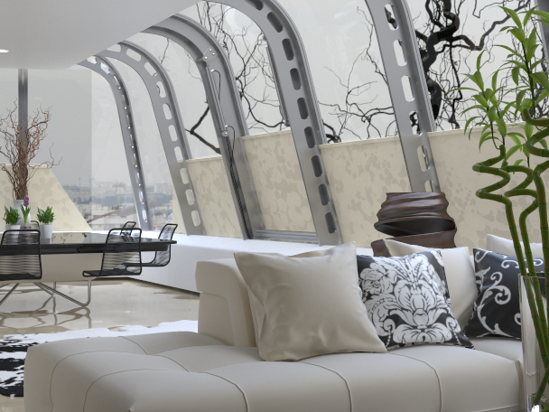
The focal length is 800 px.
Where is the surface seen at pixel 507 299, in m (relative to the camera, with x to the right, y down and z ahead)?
(1.11, 0.45, 3.95)

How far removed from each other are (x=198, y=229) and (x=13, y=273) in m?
3.89

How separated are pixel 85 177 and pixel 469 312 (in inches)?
349

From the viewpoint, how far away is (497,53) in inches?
235

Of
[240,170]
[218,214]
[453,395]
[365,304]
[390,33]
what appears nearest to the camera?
[453,395]

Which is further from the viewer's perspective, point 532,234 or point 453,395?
point 532,234

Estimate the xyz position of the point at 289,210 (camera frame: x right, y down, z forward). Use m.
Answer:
(0.16, 0.05, 8.85)

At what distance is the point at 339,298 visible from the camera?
3573 millimetres

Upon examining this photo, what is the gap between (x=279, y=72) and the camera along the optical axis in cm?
782

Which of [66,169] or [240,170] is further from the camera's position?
[66,169]

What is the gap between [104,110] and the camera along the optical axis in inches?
465

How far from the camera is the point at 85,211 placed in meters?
12.2

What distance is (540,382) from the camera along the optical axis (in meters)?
2.29

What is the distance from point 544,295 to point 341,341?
1.39 m

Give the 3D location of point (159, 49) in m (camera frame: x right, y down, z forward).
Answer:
(-1.45, -1.98, 10.04)

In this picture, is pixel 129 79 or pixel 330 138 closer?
pixel 330 138

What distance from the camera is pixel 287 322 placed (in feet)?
11.5

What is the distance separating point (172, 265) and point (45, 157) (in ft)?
9.40

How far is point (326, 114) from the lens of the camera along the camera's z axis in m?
7.89

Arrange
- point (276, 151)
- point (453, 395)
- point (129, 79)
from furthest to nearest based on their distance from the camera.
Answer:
1. point (129, 79)
2. point (276, 151)
3. point (453, 395)

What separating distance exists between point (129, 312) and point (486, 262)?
502 cm

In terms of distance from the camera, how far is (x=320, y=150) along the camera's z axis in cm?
808

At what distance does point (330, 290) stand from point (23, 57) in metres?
7.00
